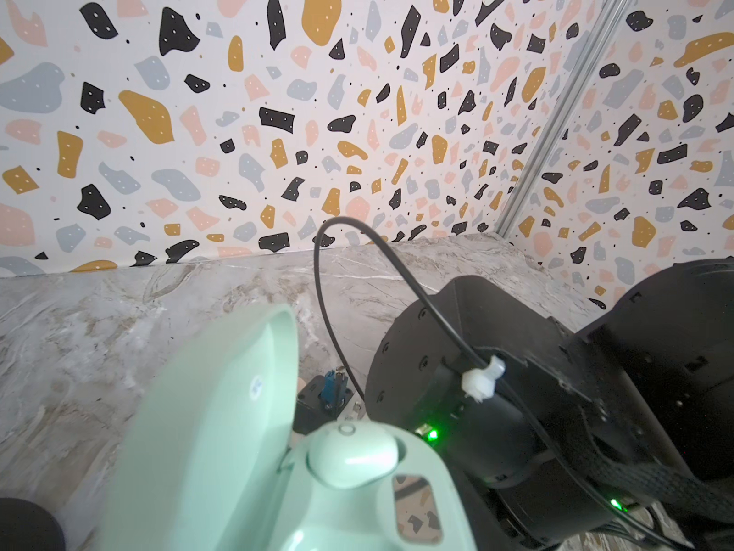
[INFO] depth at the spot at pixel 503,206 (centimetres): 88.6
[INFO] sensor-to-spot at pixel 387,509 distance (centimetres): 6.1
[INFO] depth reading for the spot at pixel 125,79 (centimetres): 35.2
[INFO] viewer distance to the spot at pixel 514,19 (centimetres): 57.3
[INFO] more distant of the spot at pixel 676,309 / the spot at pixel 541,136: spot at pixel 541,136
